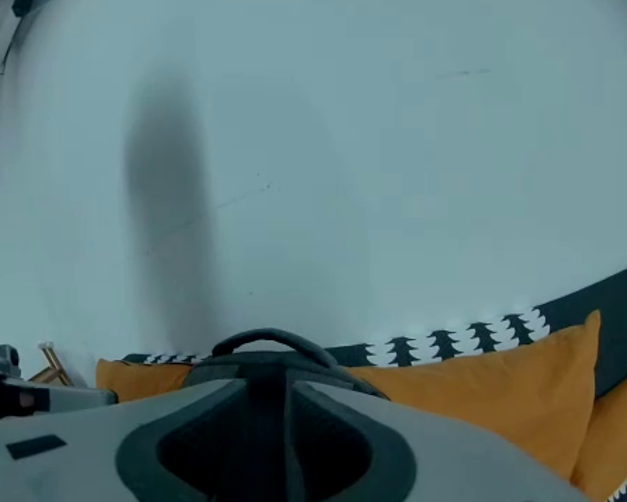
Operator: Find the distance between pixel (453,200) and the camera.
Robot: approx. 0.287 m
Operator: 0.2 m: is pixel (399,274) farther than that from the camera?
Robot: yep
Operator: Compute the depth of pixel (232,158) in camera coordinates.
Robot: approx. 0.324 m
